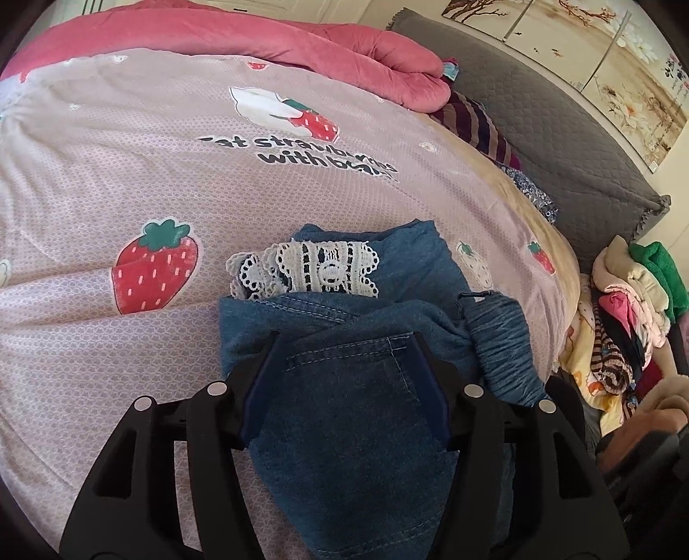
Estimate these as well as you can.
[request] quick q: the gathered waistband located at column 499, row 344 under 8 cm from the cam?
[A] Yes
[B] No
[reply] [B] No
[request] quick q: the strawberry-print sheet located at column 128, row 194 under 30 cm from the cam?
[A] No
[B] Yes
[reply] [B] Yes
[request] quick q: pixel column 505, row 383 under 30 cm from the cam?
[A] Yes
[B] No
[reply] [A] Yes
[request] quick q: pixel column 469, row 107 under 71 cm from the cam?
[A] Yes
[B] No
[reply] [B] No
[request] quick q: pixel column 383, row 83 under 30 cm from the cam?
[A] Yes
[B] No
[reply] [B] No
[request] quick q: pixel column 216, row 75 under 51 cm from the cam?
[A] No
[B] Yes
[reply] [B] Yes
